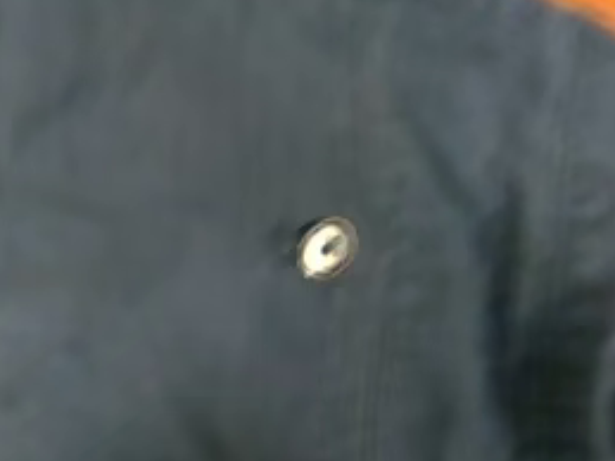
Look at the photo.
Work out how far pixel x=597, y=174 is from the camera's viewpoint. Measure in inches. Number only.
12.2
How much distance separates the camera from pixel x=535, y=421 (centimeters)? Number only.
30.1
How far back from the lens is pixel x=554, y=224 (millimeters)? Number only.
302
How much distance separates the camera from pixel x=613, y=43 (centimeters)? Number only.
31.6
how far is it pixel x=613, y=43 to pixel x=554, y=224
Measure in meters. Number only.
0.072
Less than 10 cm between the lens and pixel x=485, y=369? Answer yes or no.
no
